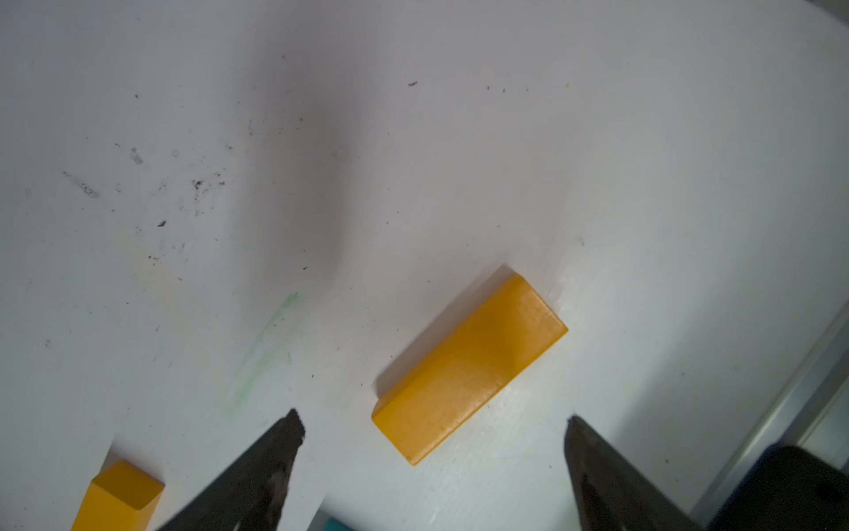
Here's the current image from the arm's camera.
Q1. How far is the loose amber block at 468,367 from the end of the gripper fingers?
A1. About 1.8 inches

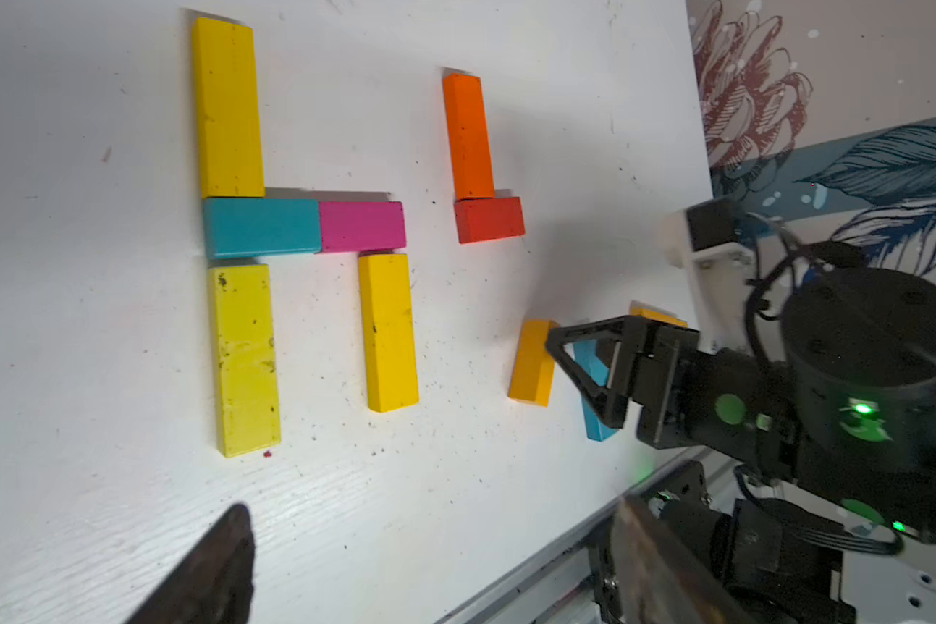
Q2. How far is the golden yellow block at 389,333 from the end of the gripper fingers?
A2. About 8.0 inches

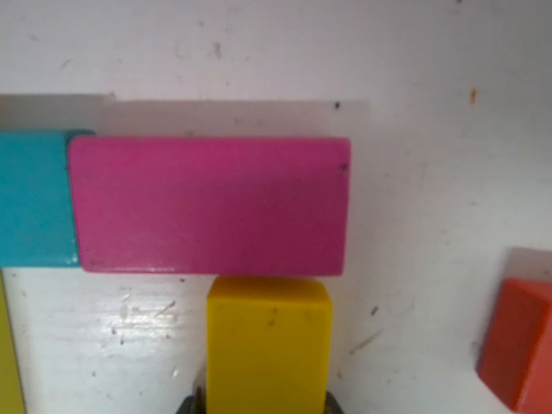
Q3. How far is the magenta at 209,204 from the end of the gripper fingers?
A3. About 2.5 inches

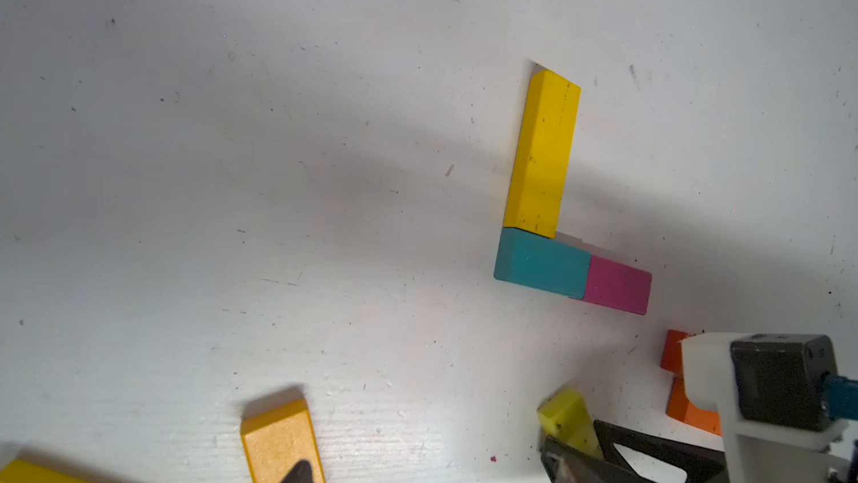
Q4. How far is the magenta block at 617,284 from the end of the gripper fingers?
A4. About 7.9 inches

